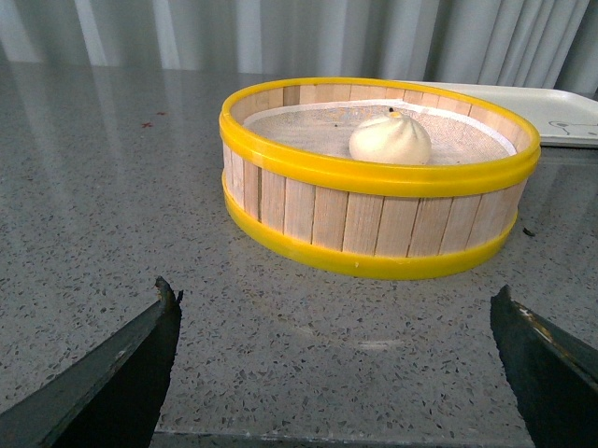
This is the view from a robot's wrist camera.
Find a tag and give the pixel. I can't find the tag in this picture.
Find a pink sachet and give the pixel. There isn't a pink sachet in this view.
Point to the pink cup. I can't answer that: there isn't a pink cup in the photo.
